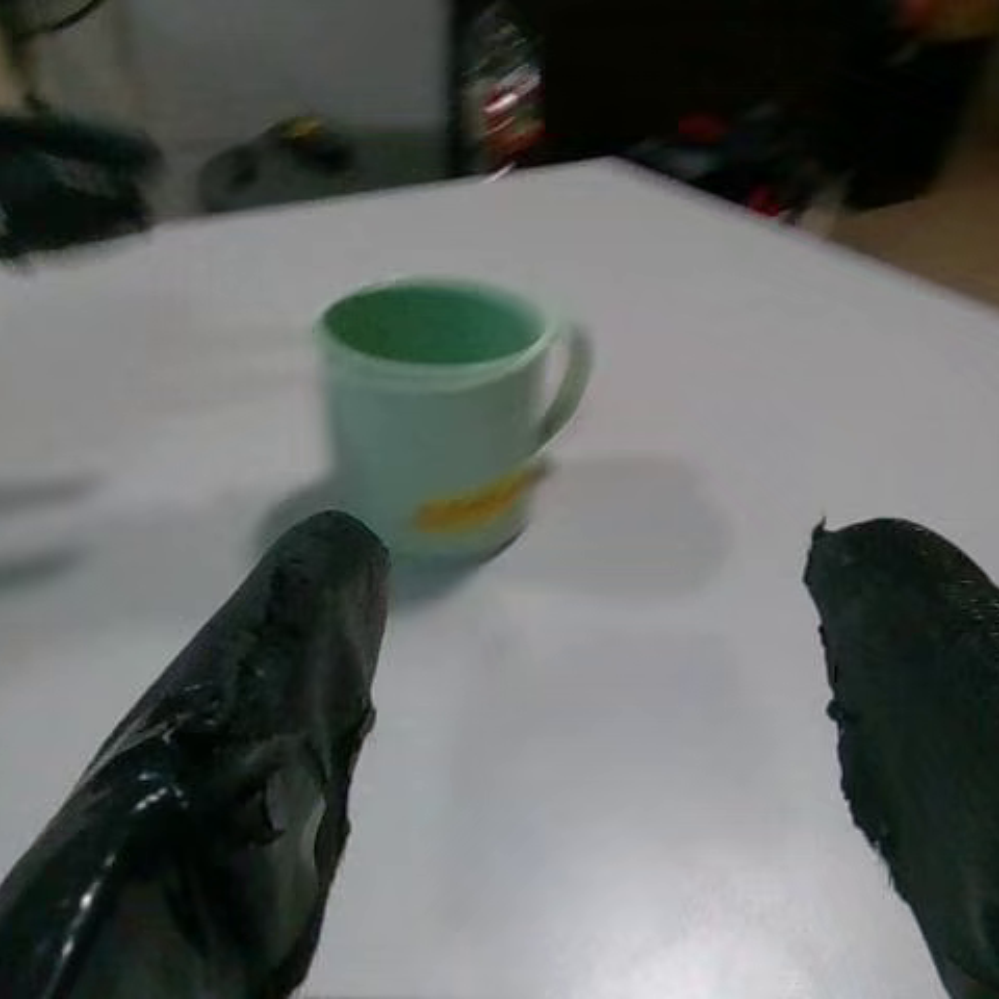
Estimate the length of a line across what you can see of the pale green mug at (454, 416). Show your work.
Physical size ≈ 10.4 cm
Opposite edges: (454, 279), (454, 554)
Size in pixels = 554 - 279 = 275 px
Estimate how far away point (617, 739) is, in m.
0.250
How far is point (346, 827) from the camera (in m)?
0.086
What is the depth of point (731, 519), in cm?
33.9
